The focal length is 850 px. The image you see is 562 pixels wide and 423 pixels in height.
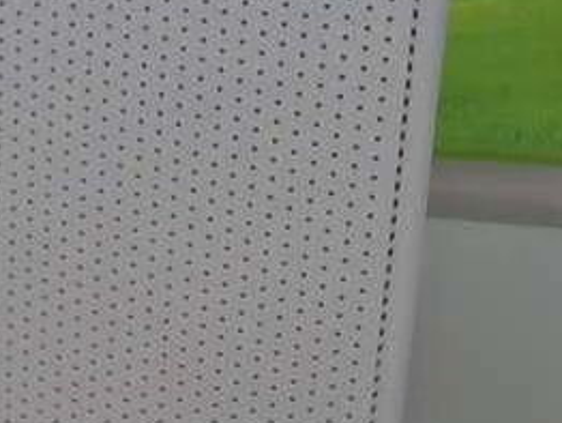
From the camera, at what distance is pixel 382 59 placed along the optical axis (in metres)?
0.70

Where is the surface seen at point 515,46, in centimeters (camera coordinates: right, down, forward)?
(31.1, -22.0, 118.7)

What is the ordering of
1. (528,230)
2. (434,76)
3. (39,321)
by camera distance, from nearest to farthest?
(434,76)
(39,321)
(528,230)

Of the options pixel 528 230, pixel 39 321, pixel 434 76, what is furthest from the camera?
pixel 528 230

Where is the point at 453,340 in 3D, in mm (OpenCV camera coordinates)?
(245, 186, 1243)

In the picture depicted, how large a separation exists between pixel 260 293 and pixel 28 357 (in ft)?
0.77

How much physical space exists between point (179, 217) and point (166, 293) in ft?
0.23

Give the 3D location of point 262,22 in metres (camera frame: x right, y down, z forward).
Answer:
(-0.017, -0.156, 0.712)

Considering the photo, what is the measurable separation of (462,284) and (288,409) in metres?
0.55

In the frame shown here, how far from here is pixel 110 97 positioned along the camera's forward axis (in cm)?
73.7

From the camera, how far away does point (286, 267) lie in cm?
73.3

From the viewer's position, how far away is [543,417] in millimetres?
1236

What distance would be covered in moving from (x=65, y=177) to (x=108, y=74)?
10.0 cm

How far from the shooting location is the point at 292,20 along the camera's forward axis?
2.326 feet

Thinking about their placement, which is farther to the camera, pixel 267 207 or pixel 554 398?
pixel 554 398

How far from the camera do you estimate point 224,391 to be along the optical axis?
0.75m

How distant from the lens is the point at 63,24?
28.96 inches

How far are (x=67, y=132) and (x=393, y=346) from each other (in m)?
0.34

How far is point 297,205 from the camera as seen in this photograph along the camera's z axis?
0.72 metres

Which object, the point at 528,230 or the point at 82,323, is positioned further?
the point at 528,230

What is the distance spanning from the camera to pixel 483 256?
4.016 feet

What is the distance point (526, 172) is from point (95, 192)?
676mm

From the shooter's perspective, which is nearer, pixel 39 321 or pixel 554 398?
pixel 39 321
